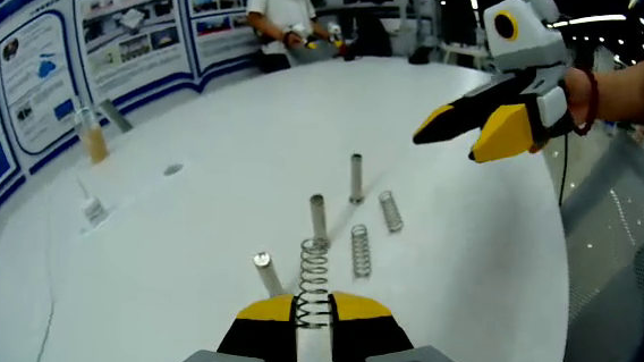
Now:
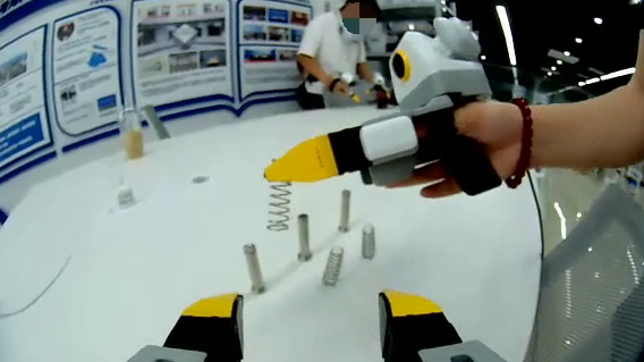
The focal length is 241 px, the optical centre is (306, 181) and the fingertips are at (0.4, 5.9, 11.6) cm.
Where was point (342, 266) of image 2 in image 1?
[369, 249]
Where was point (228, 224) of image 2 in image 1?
[219, 215]
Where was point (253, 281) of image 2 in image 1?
[271, 292]
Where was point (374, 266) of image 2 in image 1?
[405, 241]
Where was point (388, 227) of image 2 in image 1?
[406, 189]
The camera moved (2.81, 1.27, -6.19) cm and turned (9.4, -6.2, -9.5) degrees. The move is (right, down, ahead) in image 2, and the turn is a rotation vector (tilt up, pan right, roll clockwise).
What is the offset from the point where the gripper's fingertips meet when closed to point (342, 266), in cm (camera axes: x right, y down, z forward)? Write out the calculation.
Same point in image 1: (369, 249)
Lens distortion: small
With the camera's turn undone = (369, 249) rotated by (-9.4, 6.2, 9.5) degrees = (386, 310)
Parallax in x = 386 − 342 = 44 px
Pixels from centre = 386 − 306 = 80 px
Depth = (focal length × move right − pixels from centre × move ahead) / parallax = (241 × 2.81 − 80 × (-6.19)) / 44 = (677.21 − (-495.2)) / 44 = 1172.41 / 44 = 26.6 cm
Right of the camera ≈ 4.1 cm
Down from the camera ≈ 9.8 cm
From the fingertips = (right, down, depth) − fingertips = (4.1, 9.8, 26.6) − (0.4, 5.9, 11.6) = (3.7, 3.9, 15.0) cm
Between the fingers? no
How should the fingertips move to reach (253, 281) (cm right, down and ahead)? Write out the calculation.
Same point in image 1: (271, 292)
Lens distortion: small
With the camera's turn undone = (271, 292) rotated by (-9.4, 6.2, 9.5) degrees = (273, 336)
Parallax in y = 336 − 281 = 55 px
Pixels from centre = 336 − 181 = 155 px
Depth = (focal length × move down − pixels from centre × move ahead) / parallax = (241 × 1.27 − 155 × (-6.19)) / 55 = (306.07 − (-959.45)) / 55 = 1265.52 / 55 = 23.0 cm
Right of the camera ≈ -5.5 cm
Down from the camera ≈ 10.3 cm
From the fingertips = (right, down, depth) − fingertips = (-5.5, 10.3, 23.0) − (0.4, 5.9, 11.6) = (-5.9, 4.4, 11.4) cm
Between the fingers? no
